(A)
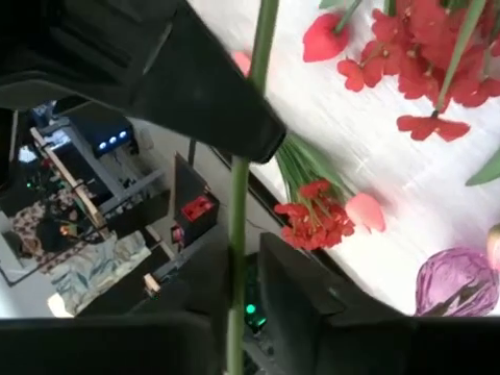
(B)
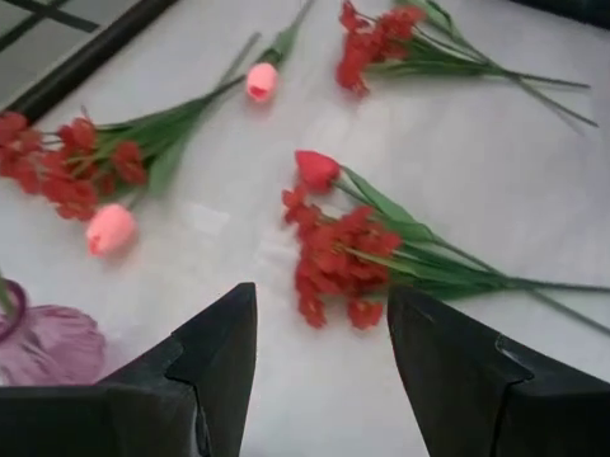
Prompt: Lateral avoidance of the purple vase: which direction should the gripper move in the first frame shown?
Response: Left.

